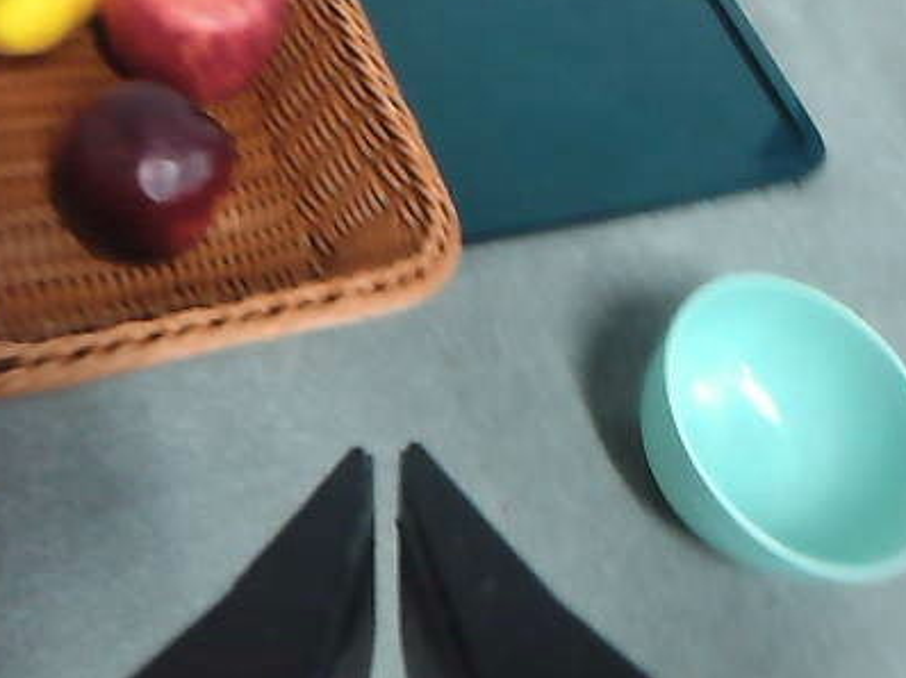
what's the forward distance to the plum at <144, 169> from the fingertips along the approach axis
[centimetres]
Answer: 21.7cm.
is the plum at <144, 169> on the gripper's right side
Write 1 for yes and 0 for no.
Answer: 0
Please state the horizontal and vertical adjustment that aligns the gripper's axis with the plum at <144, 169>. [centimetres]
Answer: Left: 8.0cm, down: 2.9cm.
